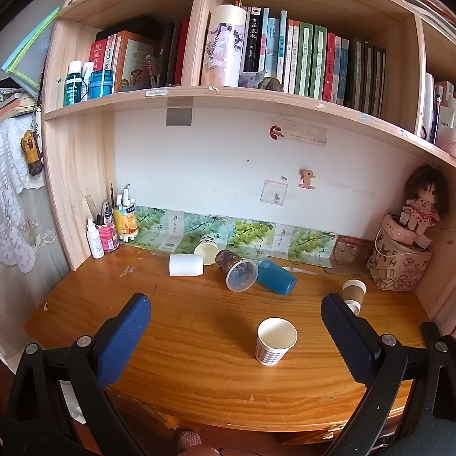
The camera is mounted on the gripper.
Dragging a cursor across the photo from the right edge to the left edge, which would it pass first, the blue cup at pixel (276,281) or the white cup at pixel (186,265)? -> The blue cup.
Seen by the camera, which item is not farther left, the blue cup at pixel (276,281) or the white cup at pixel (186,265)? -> The blue cup.
